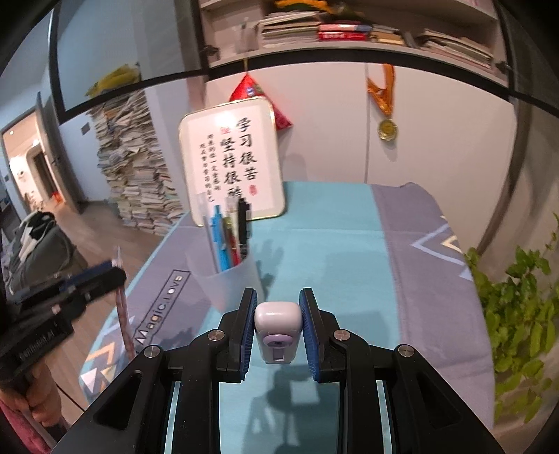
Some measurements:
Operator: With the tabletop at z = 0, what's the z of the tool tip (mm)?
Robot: 130 millimeters
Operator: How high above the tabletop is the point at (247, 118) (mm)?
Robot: 183 millimeters
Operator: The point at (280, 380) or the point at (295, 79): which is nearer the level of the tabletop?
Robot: The point at (280, 380)
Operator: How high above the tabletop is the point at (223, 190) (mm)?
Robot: 61 millimeters
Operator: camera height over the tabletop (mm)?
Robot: 242 millimeters
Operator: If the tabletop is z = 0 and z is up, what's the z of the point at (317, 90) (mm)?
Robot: 218 millimeters
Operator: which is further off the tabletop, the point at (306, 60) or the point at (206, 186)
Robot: The point at (306, 60)
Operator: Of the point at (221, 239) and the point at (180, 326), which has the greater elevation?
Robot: The point at (221, 239)
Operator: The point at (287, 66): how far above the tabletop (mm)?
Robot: 300 millimeters
